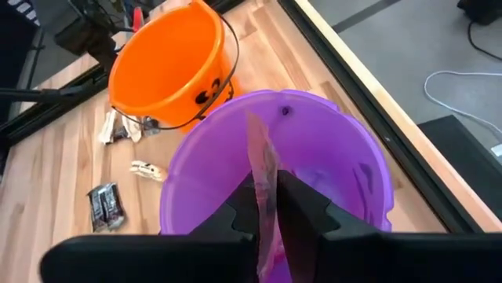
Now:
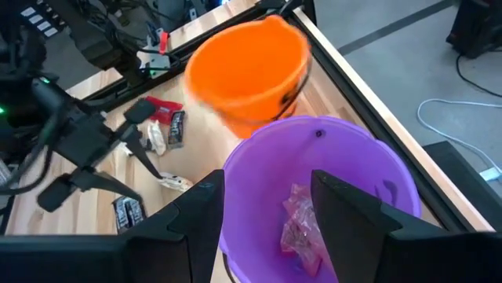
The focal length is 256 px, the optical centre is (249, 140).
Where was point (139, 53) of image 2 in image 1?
[117, 35]
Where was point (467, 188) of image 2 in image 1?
[474, 165]
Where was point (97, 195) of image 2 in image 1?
[74, 187]
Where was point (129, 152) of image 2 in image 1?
[106, 141]
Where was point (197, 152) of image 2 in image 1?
[172, 137]
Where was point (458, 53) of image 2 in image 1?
[470, 19]
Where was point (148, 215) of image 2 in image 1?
[123, 206]
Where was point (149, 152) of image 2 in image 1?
[125, 139]
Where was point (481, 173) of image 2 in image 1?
[493, 148]
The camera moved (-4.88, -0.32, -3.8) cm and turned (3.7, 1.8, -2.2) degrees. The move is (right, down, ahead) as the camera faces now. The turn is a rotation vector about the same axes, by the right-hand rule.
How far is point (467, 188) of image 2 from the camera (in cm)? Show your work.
In image 1: (474, 165)
Lens distortion: small
Corrected for the turn = (474, 165) rotated by (-3.7, -1.8, 2.2) degrees = (461, 189)
Parallax in x = 461 - 467 = -6 px, too small to triangulate
Estimated depth ~ 59.0 cm
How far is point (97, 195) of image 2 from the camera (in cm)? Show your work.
In image 1: (74, 187)
Lens distortion: small
Corrected for the turn = (74, 187) rotated by (-3.7, -1.8, 2.2) degrees = (57, 198)
Parallax in x = 57 - 97 = -40 px
Pixels from centre = 57 - 249 = -192 px
Depth = (focal length * move right - pixels from centre * move ahead) / parallax = (256 * (-4.88) - (-192) * (-3.8)) / (-40) = (-1249.28 - 729.6) / (-40) = -1978.88 / (-40) = 49.5 cm
